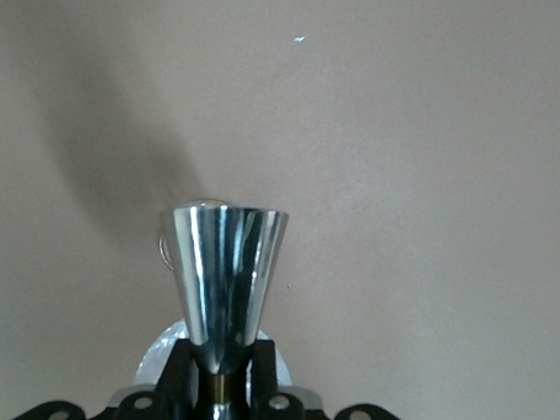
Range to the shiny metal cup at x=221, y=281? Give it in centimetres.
It's 13.7 cm away.
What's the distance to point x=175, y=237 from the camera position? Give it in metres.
It's about 0.141 m away.
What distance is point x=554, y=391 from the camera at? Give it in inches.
It's 19.3 in away.
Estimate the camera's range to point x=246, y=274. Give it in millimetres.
The depth is 139 mm.
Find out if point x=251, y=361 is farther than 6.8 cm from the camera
yes
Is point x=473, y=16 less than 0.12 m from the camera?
no
